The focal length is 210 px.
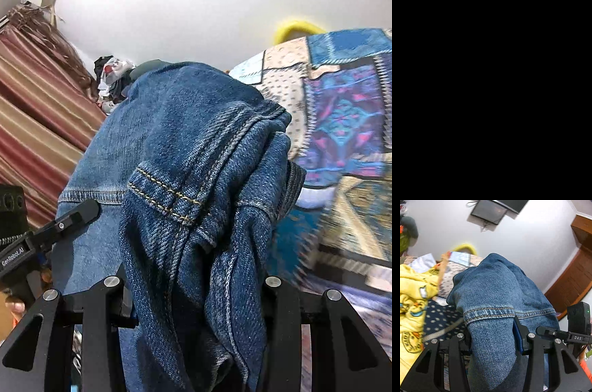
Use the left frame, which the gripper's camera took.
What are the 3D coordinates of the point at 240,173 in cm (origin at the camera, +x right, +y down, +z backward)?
(1.8, -0.9, -8.4)

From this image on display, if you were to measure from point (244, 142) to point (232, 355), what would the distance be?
0.089 meters

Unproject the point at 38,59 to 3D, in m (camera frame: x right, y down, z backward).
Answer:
(-1.359, -1.185, -1.132)

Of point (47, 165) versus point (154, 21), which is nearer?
point (154, 21)

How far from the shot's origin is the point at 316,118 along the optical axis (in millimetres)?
340

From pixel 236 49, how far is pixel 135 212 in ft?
4.696

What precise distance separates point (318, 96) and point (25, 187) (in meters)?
1.830

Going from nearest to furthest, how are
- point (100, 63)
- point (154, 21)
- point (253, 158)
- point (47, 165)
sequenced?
point (253, 158) → point (154, 21) → point (47, 165) → point (100, 63)

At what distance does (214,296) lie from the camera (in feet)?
0.244

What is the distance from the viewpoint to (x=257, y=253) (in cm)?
7.9

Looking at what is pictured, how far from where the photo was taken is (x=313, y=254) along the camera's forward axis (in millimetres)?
209

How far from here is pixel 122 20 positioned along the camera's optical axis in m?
1.100

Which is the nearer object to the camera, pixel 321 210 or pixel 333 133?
pixel 321 210

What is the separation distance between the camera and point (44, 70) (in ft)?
3.877

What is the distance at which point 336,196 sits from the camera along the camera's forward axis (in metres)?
0.228

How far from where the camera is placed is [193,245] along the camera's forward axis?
7.8 centimetres

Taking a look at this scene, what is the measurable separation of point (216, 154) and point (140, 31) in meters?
1.682

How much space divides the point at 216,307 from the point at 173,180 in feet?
0.171

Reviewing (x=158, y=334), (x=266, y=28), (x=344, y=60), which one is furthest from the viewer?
(x=266, y=28)

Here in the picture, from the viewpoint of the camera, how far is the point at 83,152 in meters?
1.511

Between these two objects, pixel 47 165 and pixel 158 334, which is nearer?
pixel 158 334

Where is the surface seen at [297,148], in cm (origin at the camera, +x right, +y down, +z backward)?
(19.7, -9.0, -36.4)
